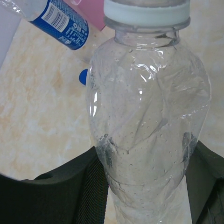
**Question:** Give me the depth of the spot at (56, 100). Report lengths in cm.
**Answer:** Approx. 44.2 cm

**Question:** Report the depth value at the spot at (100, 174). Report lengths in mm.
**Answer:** Approx. 104 mm

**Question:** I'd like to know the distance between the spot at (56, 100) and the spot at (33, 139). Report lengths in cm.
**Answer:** Approx. 9.3 cm

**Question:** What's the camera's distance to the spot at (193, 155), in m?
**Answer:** Approx. 0.112 m

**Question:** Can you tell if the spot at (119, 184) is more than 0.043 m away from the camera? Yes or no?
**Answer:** Yes

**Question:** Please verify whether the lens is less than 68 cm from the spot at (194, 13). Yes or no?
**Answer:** Yes

